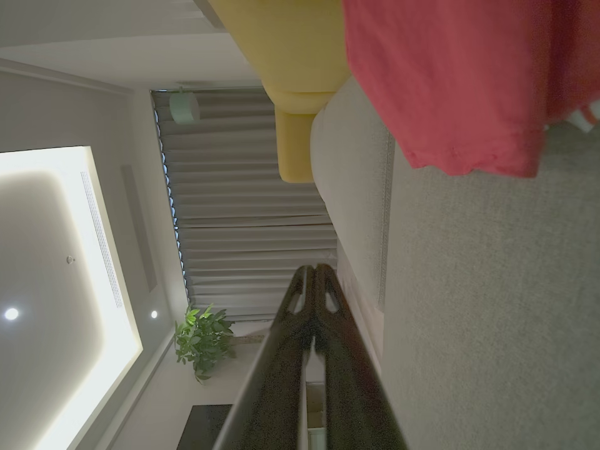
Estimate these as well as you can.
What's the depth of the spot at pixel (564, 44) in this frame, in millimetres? About 107 millimetres.
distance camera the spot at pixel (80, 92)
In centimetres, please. About 274.3 centimetres.
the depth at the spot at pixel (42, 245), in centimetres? About 243.5 centimetres.
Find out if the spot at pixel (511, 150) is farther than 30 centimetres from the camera No.
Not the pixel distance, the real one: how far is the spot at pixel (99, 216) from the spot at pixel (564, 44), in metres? About 3.421 metres.
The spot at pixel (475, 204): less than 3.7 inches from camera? No.
